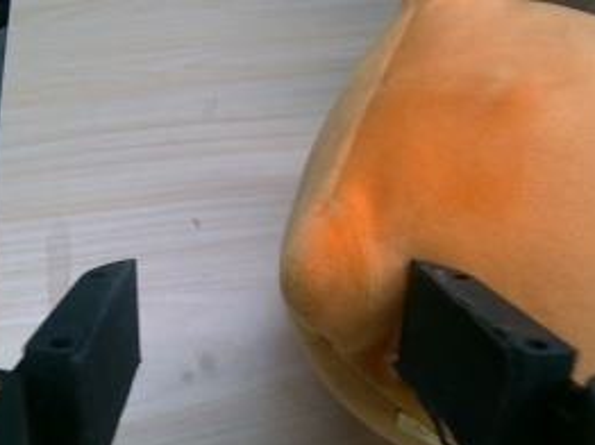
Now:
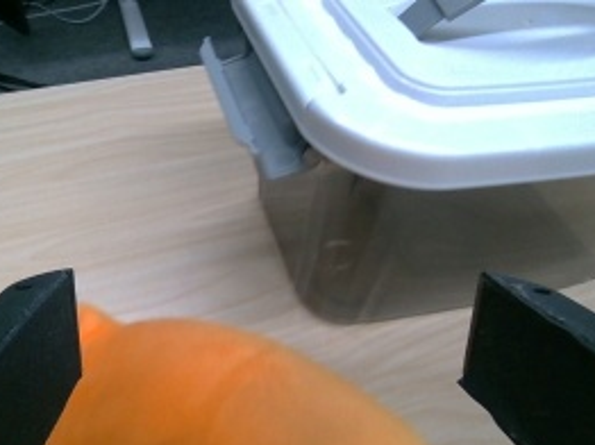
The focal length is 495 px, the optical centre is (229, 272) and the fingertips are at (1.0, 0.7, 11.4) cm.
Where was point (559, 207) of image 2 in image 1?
out of view
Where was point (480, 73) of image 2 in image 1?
out of view
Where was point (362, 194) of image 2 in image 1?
out of view
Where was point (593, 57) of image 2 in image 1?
out of view
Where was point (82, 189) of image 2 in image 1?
[229, 17]
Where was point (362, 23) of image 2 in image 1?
out of view
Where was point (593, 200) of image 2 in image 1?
out of view
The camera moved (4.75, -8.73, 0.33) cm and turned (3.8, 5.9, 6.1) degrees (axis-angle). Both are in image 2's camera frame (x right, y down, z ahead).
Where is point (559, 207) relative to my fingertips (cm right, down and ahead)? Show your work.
Same point in image 1: out of view, so can't triangulate
Depth ≈ 21.6 cm
Right of the camera ≈ 14.6 cm
Down from the camera ≈ -2.9 cm
From the fingertips = (right, down, depth) - fingertips = (14.6, -2.9, 21.6) - (1.0, 0.7, 11.4) = (13.6, -3.6, 10.2) cm
Is that point where the fingertips would close? no
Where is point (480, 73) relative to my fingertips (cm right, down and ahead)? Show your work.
Same point in image 1: out of view, so can't triangulate
Depth ≈ 18.3 cm
Right of the camera = (x - centre x) * depth / focal length = (480 - 229) * 18.3 / 495 = 9.3 cm
Down from the camera = (y - centre y) * depth / focal length = (73 - 272) * 18.3 / 495 = -7.4 cm
From the fingertips = (right, down, depth) - fingertips = (9.3, -7.4, 18.3) - (1.0, 0.7, 11.4) = (8.3, -8.1, 6.9) cm
Is that point where the fingertips would close? no
